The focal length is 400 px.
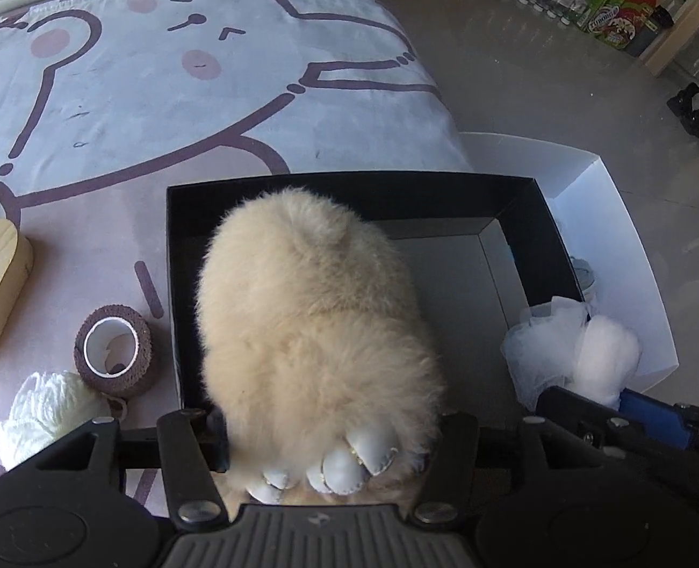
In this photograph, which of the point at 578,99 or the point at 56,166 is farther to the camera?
the point at 578,99

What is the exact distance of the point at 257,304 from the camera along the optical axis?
10.6 centimetres

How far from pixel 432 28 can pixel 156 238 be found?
2.524 feet

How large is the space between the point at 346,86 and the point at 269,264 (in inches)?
9.79

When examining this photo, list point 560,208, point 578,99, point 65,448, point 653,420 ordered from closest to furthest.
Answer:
point 65,448
point 653,420
point 560,208
point 578,99

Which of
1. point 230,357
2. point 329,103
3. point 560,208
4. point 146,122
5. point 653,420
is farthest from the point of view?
point 560,208

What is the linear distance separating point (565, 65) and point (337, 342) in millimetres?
1127

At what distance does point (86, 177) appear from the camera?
21.6 centimetres

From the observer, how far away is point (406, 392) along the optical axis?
3.81 inches

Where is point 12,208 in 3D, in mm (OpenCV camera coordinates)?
(-223, -54, 194)

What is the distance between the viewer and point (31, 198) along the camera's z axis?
0.20 metres

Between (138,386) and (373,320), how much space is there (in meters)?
0.13

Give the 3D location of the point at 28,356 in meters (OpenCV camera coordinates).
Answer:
(-0.178, 0.039, 0.168)

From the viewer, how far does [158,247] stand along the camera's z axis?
0.21 meters

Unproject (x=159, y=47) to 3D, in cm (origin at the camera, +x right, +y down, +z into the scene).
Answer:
(-16.0, -21.0, 27.7)

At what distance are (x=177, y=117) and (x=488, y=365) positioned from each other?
0.27m

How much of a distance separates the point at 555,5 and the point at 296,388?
145.4 centimetres

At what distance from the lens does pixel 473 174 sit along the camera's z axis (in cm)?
20.5

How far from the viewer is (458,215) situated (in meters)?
0.24

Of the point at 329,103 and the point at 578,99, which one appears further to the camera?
the point at 578,99

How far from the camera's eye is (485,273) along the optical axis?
26.3cm

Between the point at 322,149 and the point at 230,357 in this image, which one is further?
the point at 322,149

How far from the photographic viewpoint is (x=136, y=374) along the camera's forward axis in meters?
0.16
